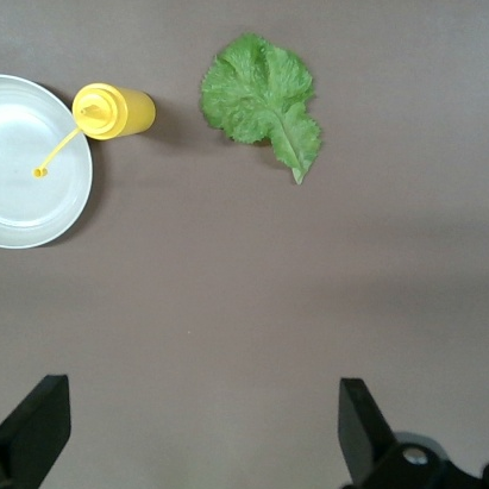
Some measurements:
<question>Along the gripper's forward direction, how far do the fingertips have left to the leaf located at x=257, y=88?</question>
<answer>14.5 inches</answer>
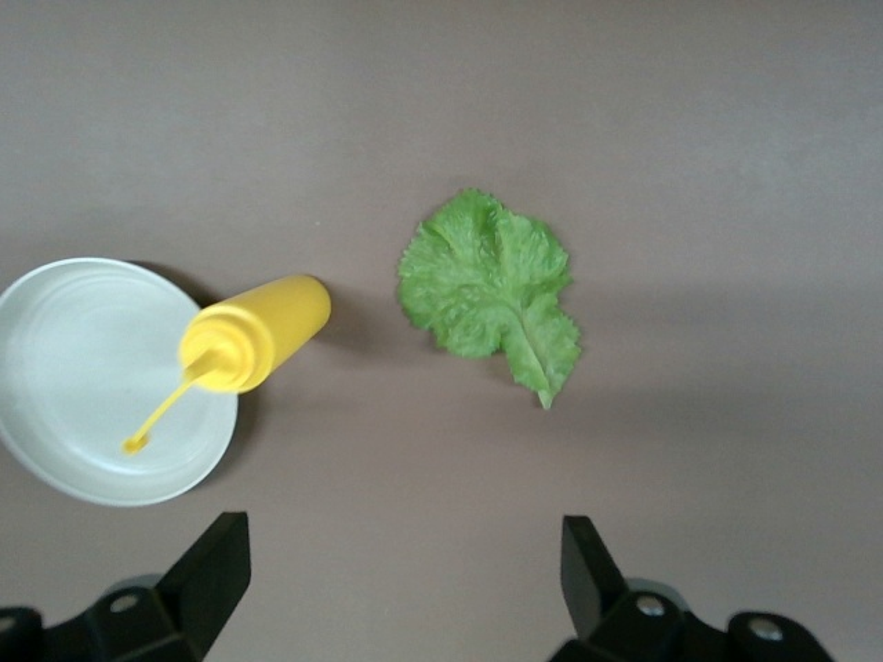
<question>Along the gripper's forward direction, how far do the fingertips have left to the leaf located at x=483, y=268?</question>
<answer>9.3 inches</answer>
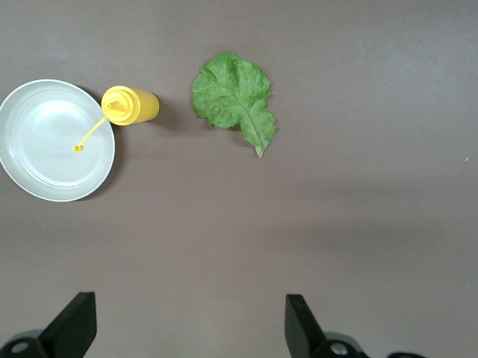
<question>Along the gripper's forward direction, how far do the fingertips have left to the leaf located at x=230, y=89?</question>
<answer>14.5 inches</answer>
